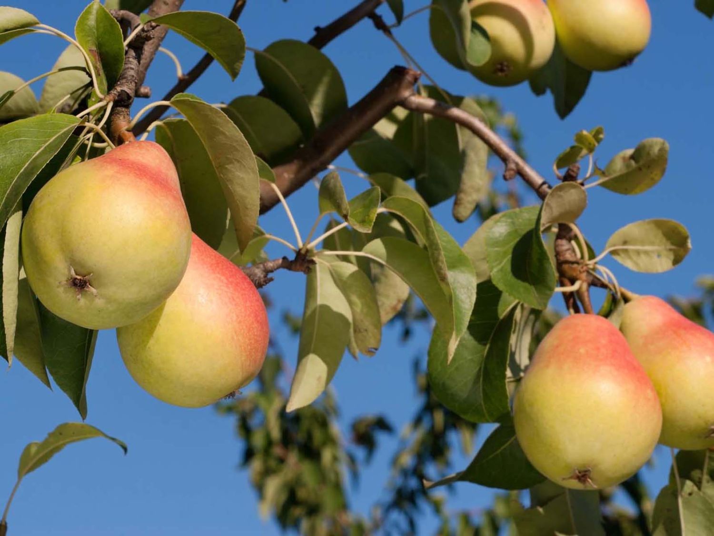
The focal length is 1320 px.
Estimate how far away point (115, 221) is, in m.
0.471
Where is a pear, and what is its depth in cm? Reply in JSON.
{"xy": [108, 237], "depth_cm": 47.0}
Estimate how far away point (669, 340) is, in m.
0.626
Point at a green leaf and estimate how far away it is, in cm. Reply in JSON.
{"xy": [227, 161], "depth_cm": 54.9}
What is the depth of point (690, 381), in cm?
60.9
